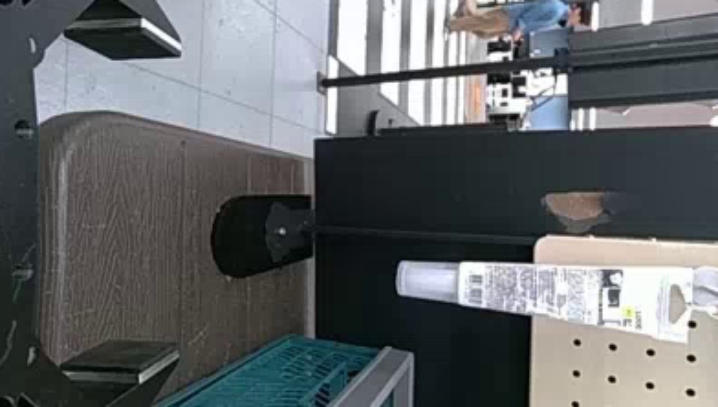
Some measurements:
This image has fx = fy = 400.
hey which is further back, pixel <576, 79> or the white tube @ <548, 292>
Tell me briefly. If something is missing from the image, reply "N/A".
Pixel <576, 79> is the farther one.

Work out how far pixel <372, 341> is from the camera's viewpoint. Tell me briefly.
481 mm, roughly.

